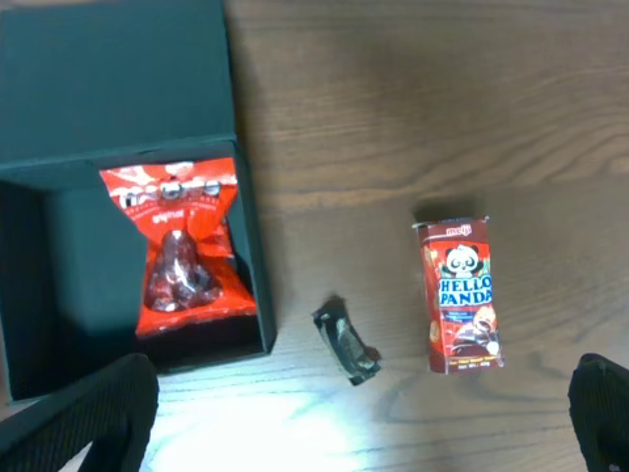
| L/R of the Hello Panda box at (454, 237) w.r.t. gripper | right |
| jaw tips to the Hello Panda box forward along the gripper's pointing direction | 28.9 cm |
